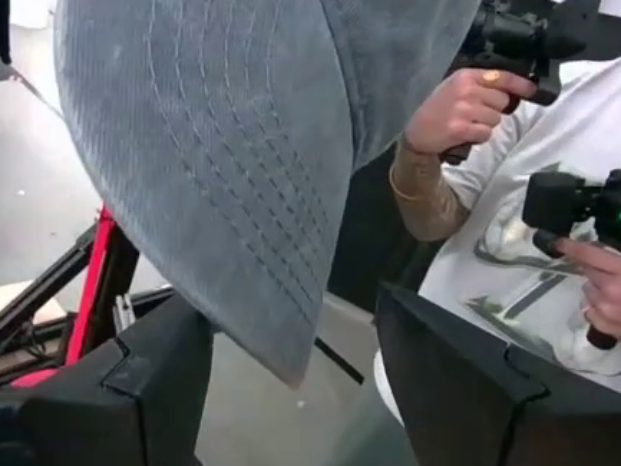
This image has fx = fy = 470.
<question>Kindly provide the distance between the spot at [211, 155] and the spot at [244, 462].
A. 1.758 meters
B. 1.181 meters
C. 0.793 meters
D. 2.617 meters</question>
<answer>A.</answer>
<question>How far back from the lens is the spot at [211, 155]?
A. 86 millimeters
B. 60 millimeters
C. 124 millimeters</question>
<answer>A.</answer>
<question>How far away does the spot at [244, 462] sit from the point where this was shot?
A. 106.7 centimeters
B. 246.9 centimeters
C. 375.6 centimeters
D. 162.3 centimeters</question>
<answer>D.</answer>
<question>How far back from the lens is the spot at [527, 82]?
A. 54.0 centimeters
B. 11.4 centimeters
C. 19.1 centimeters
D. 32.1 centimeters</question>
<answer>A.</answer>
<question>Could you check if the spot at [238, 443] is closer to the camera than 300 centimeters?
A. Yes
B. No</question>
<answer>A.</answer>
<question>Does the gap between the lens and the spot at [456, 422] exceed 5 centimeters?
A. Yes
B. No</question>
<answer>A.</answer>
